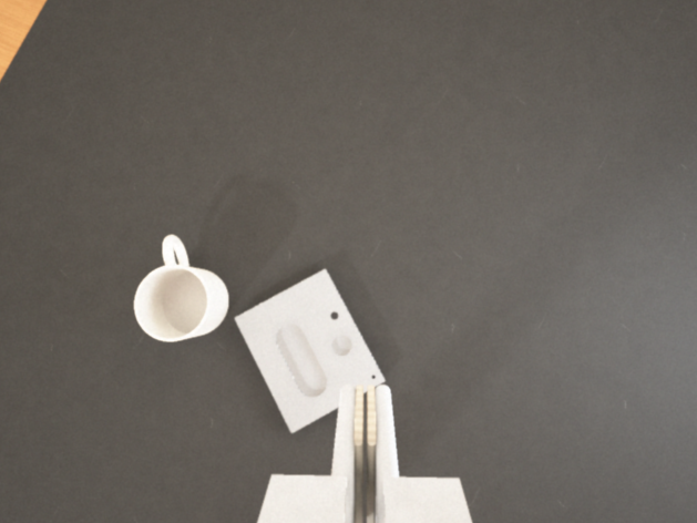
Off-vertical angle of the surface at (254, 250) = 90 degrees
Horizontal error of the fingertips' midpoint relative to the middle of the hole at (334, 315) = 3.4 cm
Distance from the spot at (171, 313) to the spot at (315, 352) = 17.1 cm
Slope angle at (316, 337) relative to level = 0 degrees
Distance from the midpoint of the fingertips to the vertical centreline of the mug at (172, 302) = 19.4 cm
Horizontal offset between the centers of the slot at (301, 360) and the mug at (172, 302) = 14.0 cm
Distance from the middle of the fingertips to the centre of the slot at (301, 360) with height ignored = 7.5 cm
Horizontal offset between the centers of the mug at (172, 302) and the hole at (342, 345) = 17.6 cm
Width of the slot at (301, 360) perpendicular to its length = 3.2 cm
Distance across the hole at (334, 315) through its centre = 0.9 cm
